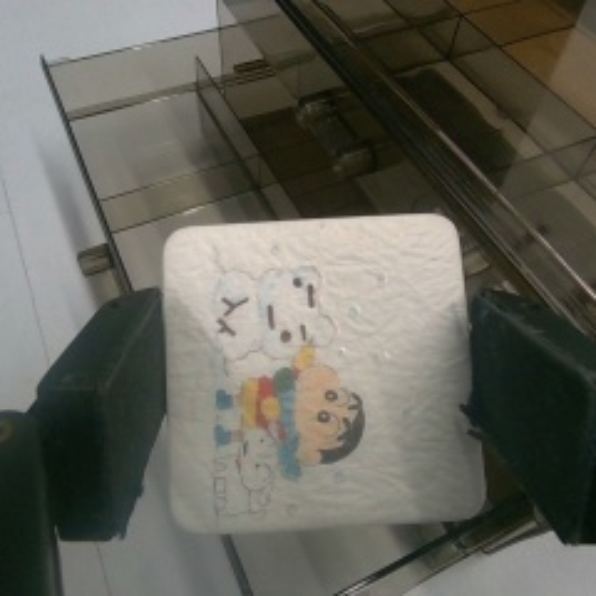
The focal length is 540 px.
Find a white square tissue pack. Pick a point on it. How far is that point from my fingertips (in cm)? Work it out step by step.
Where the fingertips would meet: at (312, 329), depth ≈ 11.2 cm
White square tissue pack: at (316, 306), depth ≈ 8.5 cm
Forward = object depth - fingertip depth = 8.5 - 11.2 = -2.7 cm
Right of the fingertips ≈ -0.2 cm
Down from the fingertips ≈ -0.5 cm
Total distance = sqrt(forward^2 + right^2 + down^2) = sqrt((-2.7)^2 + (-0.2)^2 + (-0.5)^2) = 2.8 cm
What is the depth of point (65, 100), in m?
0.227
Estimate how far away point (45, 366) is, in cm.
21.3
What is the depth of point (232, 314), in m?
0.085
